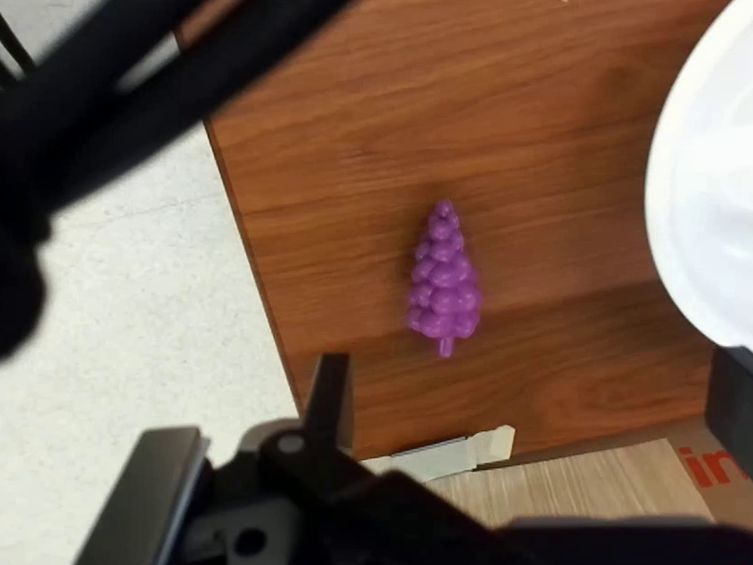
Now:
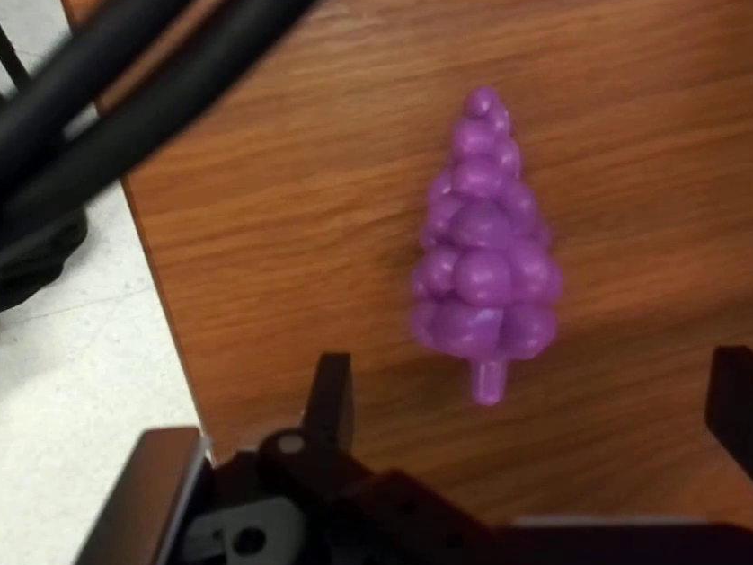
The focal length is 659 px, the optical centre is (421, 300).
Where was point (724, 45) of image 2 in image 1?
[567, 175]
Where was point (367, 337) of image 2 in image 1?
[378, 319]
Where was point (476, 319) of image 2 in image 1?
[440, 320]
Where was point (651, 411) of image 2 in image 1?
[527, 354]
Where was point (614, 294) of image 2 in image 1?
[509, 296]
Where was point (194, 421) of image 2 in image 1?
[173, 329]
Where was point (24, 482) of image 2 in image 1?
[21, 383]
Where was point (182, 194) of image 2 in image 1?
[279, 246]
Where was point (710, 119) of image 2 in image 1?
[559, 210]
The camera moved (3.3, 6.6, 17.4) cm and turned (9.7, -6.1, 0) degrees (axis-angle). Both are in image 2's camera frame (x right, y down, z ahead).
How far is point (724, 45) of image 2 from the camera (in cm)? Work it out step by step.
Match in image 1: (567, 175)
Lens distortion: small
Without the rotation = (567, 175) rotated by (-9.7, 6.1, 0) degrees = (639, 286)
Parallax in y = 286 - 45 = 241 px
Pixels from centre = 286 - 300 = -14 px
Depth = (focal length * move down - pixels from centre * move ahead) / parallax = (659 * 6.6 - (-14) * 17.4) / 241 = (4349.4 - (-243.6)) / 241 = 4593 / 241 = 19.1 cm
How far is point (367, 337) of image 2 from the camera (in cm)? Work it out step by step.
Match in image 1: (378, 319)
Lens distortion: small
Without the rotation = (378, 319) rotated by (-9.7, 6.1, 0) degrees = (448, 432)
Parallax in y = 432 - 337 = 95 px
Pixels from centre = 432 - 300 = 132 px
Depth = (focal length * move down - pixels from centre * move ahead) / parallax = (659 * 6.6 - 132 * 17.4) / 95 = (4349.4 - 2296.8) / 95 = 2052.6 / 95 = 21.6 cm
